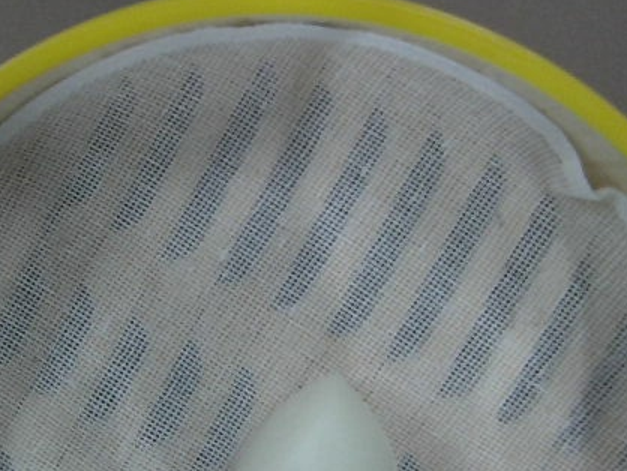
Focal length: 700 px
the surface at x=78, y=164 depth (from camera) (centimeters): 18.8
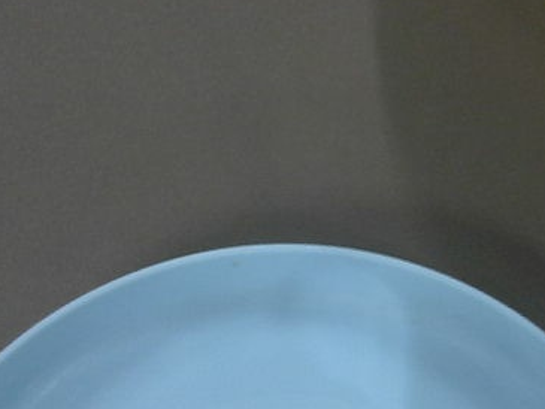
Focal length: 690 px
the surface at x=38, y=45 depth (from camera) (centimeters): 18.6
